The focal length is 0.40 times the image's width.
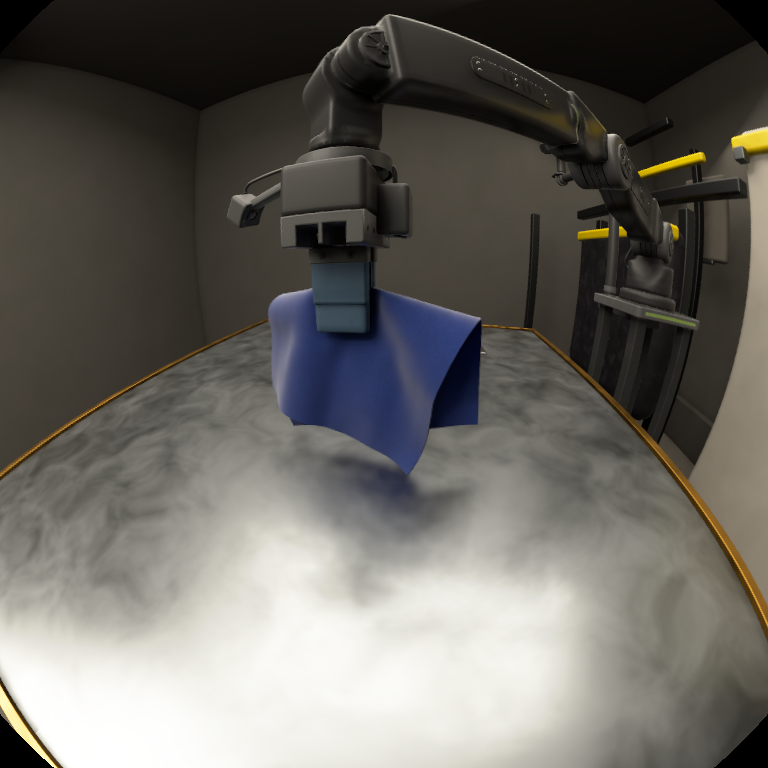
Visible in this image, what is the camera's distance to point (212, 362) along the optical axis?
1.648 ft

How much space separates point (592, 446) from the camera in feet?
0.841

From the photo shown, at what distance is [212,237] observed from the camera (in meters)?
2.237

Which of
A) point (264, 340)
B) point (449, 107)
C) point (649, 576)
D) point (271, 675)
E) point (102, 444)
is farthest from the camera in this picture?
point (264, 340)

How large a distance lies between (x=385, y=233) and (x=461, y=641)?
239 mm

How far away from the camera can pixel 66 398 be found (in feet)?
3.912

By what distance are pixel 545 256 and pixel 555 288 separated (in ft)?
0.830

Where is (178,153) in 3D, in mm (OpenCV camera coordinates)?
(-1814, -2035, 1707)

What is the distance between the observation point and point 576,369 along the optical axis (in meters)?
0.450

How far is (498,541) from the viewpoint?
170 mm

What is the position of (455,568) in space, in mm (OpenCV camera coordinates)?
(42, 109, 154)

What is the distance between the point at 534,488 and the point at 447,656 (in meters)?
0.149

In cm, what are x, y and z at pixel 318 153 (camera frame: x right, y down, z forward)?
(-4.1, -14.3, 14.9)

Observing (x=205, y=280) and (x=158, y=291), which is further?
(x=205, y=280)

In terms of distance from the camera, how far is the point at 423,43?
102 mm

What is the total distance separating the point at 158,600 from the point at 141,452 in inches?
7.35

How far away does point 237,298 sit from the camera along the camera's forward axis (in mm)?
2433

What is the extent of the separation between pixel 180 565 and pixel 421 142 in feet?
8.101

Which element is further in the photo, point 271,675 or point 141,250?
point 141,250

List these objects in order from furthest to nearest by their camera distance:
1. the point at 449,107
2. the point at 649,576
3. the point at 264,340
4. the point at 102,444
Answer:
the point at 264,340, the point at 102,444, the point at 449,107, the point at 649,576

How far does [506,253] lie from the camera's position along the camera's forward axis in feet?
6.378

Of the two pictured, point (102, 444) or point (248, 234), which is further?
point (248, 234)

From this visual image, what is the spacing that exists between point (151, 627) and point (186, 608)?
0.027m
